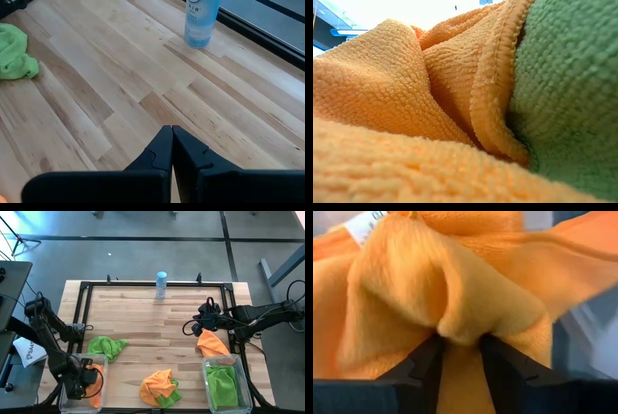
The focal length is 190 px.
[INFO] gripper lateral delta to the orange towel near (403, 290): 1.1 in left.
[INFO] Image up/down needed from the gripper's centerline for the orange towel near (403, 290): Up.
